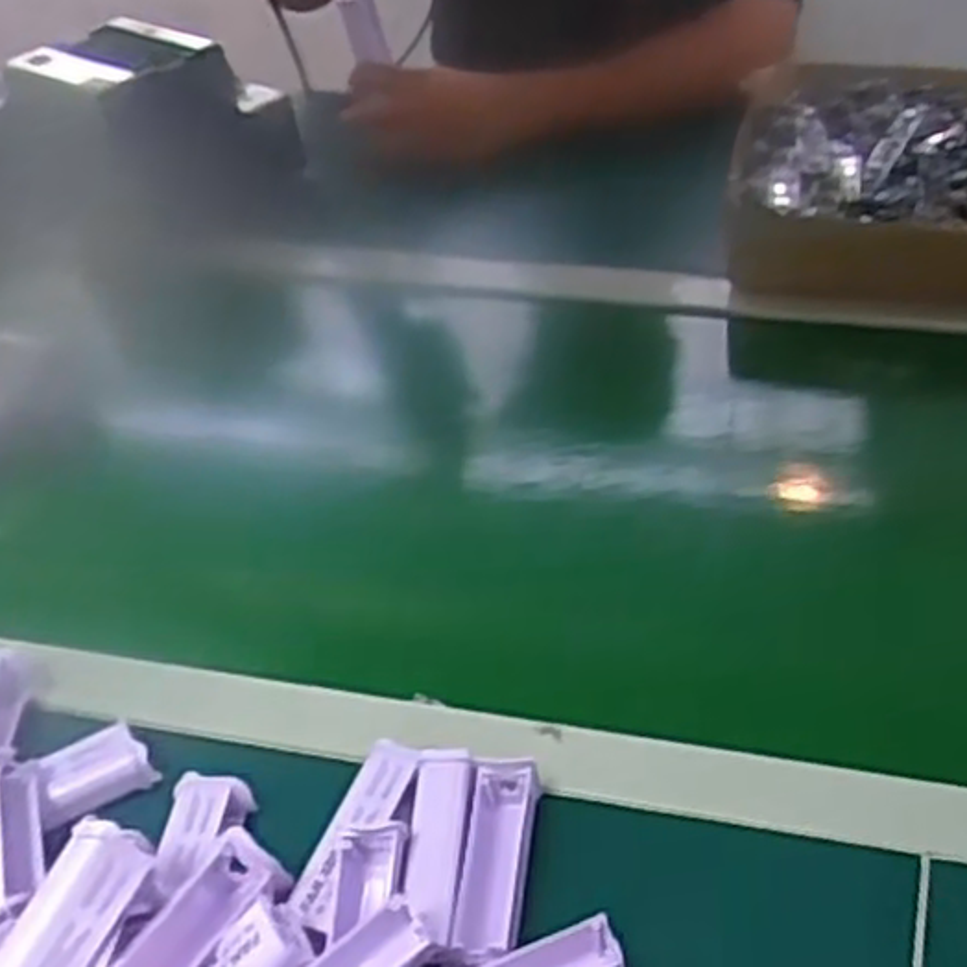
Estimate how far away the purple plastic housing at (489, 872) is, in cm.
58.5
